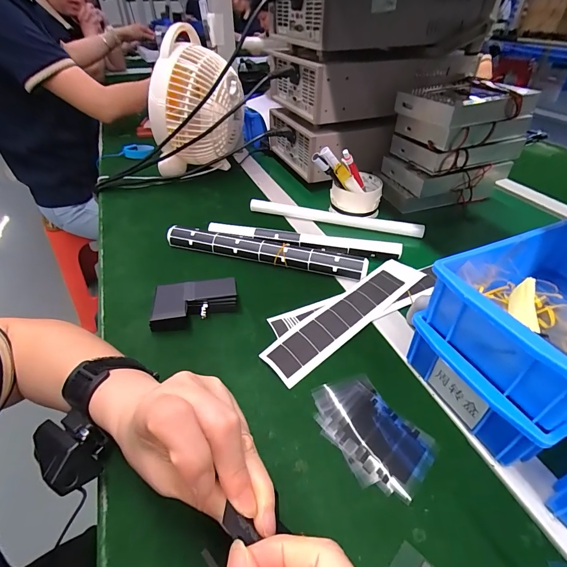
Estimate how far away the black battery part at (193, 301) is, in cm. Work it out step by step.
Edges: (152, 309), (237, 299)
Actual size ≈ 10.3 cm
Apparent size = √((237 - 152)² + (309 - 299)²) = 86 px
Focal length ≈ 330 px
Depth = focal length × actual size / apparent size = 330 × 10.3 / 86 = 39.5 cm
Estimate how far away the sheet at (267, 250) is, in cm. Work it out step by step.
Edges: (167, 234), (366, 271)
Actual size ≈ 29.1 cm
Apparent size = √((366 - 167)² + (271 - 234)²) = 202 px
Depth = focal length × actual size / apparent size = 330 × 29.1 / 202 = 47.5 cm
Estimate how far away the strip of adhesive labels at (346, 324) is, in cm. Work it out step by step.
Edges: (274, 372), (403, 264)
Actual size ≈ 20.0 cm
Apparent size = √((403 - 274)² + (372 - 264)²) = 168 px
Depth = focal length × actual size / apparent size = 330 × 20.0 / 168 = 39.3 cm
